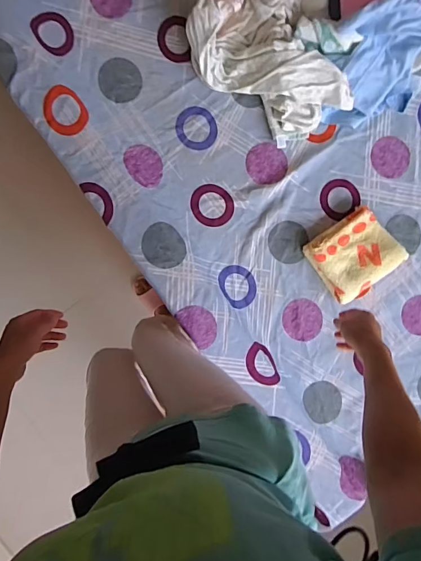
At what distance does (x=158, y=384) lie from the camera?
73.0 centimetres

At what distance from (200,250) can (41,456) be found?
68.2cm

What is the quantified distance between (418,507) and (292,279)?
1.887ft

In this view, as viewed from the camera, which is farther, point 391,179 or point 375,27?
point 391,179

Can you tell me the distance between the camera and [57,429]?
1087mm

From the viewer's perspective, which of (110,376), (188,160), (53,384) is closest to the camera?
(110,376)

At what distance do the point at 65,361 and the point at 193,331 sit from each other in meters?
0.50

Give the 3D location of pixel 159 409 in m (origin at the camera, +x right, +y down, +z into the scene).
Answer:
(-0.085, 0.216, 0.688)

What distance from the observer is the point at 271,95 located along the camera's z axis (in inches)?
33.25

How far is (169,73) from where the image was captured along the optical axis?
85.0 cm

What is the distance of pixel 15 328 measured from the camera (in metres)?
0.54

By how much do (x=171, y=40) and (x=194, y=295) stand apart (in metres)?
0.54

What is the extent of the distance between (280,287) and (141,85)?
1.722ft

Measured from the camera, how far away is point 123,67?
33.11 inches

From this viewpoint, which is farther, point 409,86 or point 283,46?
point 409,86

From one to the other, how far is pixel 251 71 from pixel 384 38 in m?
0.28

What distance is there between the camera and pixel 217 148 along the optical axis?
34.20 inches

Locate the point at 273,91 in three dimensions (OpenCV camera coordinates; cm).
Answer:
(13.1, -39.6, 83.7)

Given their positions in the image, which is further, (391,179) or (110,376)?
(391,179)

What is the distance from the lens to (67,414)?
1.11m

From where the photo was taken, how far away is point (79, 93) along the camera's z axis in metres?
0.82

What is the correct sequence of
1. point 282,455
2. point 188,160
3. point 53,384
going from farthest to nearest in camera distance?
point 53,384
point 188,160
point 282,455

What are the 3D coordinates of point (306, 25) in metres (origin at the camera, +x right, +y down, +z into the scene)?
(0.196, -0.518, 0.810)
